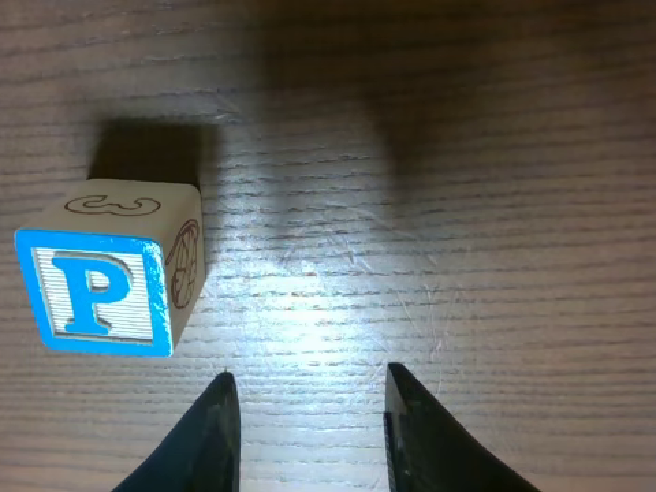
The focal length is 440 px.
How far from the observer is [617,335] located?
131 millimetres

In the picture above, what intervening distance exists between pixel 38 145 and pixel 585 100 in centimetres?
12.9

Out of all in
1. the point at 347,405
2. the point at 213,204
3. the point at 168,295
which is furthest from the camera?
the point at 347,405

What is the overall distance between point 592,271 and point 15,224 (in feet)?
0.507

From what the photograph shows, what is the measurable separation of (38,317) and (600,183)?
0.133 m

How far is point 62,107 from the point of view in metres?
0.100

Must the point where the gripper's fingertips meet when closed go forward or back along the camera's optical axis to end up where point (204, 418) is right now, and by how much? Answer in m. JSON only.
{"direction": "back", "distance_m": 0.022}

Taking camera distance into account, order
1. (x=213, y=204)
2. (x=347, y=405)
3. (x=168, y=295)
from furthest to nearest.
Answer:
(x=347, y=405), (x=213, y=204), (x=168, y=295)

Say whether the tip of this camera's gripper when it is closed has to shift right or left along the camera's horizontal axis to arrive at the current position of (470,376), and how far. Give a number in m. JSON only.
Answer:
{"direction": "right", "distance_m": 0.049}

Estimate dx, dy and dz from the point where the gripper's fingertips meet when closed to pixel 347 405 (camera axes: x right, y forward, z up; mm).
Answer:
(12, 48, -17)

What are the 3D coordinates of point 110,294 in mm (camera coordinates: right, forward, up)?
(-45, 89, -10)

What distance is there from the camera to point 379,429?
0.484 ft

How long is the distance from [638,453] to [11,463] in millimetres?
220

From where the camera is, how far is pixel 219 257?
119mm

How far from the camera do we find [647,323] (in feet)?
0.422

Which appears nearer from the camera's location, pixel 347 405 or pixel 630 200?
pixel 630 200

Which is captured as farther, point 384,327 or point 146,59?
point 384,327

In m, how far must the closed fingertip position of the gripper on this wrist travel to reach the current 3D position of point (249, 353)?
0.043

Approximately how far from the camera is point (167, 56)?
0.096 m

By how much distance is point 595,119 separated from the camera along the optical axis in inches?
4.08

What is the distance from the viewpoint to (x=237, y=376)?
13.7cm

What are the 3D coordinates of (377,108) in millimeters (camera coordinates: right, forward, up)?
(11, 102, 31)

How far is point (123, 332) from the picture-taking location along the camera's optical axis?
0.093 m

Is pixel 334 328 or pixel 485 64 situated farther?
pixel 334 328

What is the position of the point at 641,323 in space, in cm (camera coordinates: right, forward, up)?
(8.7, 12.9, -2.2)

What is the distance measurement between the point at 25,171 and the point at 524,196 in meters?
0.125

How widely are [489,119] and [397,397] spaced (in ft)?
0.213
